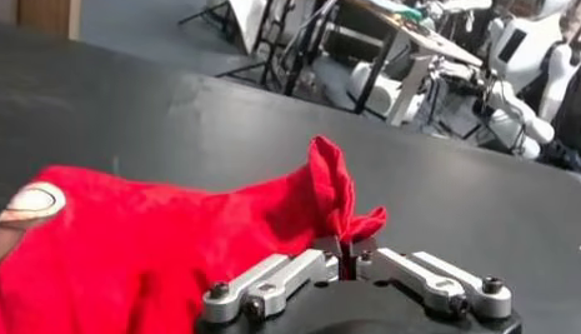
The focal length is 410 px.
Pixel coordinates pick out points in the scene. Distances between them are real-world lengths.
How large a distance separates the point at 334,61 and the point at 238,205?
3581 millimetres

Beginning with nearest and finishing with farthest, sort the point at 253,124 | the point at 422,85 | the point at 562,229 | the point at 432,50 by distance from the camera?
the point at 253,124 < the point at 562,229 < the point at 432,50 < the point at 422,85

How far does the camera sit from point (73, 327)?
0.22 meters

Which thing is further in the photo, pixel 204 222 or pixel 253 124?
pixel 253 124

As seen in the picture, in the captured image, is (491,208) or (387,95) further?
(387,95)

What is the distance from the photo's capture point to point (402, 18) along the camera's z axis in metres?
1.75

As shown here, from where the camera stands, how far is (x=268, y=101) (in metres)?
0.57

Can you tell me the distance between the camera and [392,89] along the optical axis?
2799 mm

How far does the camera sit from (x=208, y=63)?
8.745 feet

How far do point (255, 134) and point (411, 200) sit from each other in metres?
0.20

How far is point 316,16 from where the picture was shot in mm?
2050

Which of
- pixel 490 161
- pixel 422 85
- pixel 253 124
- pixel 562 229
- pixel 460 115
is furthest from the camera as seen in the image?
pixel 460 115

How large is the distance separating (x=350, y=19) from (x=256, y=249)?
3.88 metres

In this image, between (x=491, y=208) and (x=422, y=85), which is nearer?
(x=491, y=208)

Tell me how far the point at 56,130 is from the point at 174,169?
0.344ft

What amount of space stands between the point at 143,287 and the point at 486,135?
2.25 m

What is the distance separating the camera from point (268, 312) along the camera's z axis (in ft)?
0.53

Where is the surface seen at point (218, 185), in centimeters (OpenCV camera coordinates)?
(-6.6, 1.7, 38.7)

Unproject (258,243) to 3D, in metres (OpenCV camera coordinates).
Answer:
(-0.020, 0.049, 0.271)

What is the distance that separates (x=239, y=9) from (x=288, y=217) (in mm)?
2949

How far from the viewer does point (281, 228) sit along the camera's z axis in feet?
0.89

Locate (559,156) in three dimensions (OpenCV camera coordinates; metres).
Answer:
(1.788, -0.064, 2.574)

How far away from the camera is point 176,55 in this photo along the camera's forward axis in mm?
2591
